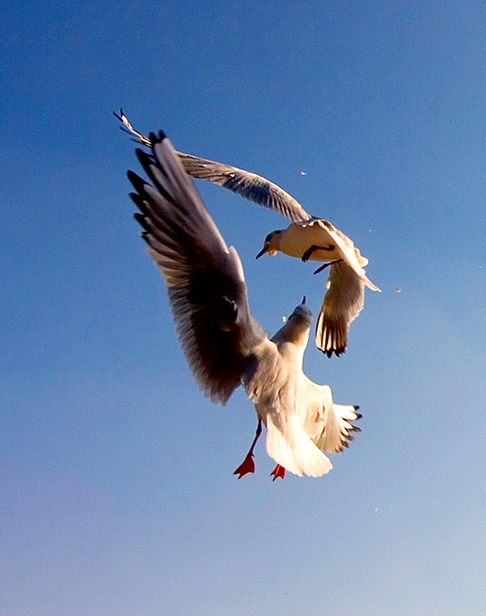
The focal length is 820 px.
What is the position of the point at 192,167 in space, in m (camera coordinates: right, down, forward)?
(-0.32, -0.88, 5.13)

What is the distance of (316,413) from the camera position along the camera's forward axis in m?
3.91

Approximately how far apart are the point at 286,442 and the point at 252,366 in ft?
1.12

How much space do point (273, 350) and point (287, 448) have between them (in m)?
0.42

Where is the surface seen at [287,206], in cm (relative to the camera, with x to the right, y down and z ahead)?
(26, -59, 480)

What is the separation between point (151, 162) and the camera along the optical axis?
315cm

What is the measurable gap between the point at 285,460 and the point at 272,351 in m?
0.47

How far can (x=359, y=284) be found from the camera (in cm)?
466

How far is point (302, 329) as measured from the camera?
366cm

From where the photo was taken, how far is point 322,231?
4.12 meters

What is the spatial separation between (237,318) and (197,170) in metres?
1.95

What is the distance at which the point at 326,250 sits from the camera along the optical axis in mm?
4231

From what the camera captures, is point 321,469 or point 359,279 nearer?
point 321,469

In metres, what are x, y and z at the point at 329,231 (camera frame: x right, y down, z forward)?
(0.43, -0.38, 4.06)

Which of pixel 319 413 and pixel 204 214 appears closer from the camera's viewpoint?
pixel 204 214

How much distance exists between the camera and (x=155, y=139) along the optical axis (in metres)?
3.17

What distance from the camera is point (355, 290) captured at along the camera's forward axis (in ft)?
15.3

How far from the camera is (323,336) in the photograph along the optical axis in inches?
181

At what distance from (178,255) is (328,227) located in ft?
3.48

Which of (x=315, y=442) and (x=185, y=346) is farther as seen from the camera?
(x=315, y=442)

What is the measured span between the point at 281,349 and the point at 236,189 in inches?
64.3
